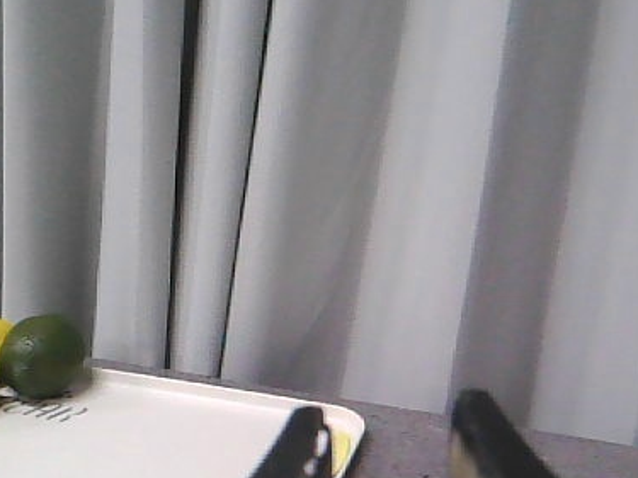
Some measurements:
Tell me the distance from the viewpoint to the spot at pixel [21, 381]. It's roughly 70.5 centimeters from the lens.
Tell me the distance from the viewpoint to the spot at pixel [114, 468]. It's roughly 63.0 centimeters from the lens.
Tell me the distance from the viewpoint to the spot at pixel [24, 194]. It's roughly 82.2 centimeters from the lens.
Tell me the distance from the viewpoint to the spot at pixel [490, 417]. It's roughly 10.3 centimeters from the lens.
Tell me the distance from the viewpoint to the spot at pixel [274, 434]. It's roughly 69.5 centimeters from the lens.
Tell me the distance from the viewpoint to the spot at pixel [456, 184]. It's roughly 73.1 centimeters from the lens.
